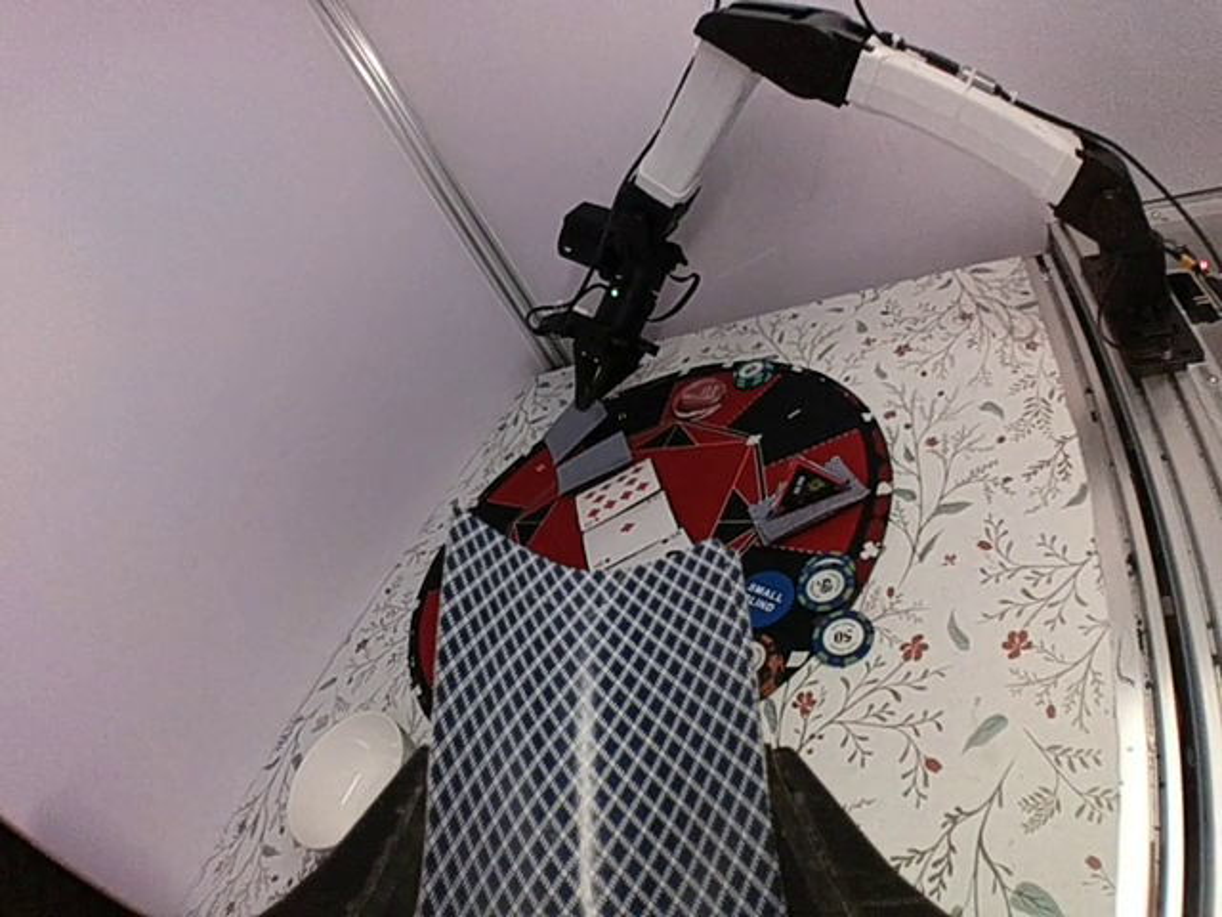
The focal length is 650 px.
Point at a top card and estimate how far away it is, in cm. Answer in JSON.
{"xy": [634, 486], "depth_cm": 61.7}
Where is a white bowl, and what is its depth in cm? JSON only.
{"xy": [350, 765], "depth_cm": 44.1}
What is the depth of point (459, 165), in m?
0.85
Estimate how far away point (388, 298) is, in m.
0.79
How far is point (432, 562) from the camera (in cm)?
70.2
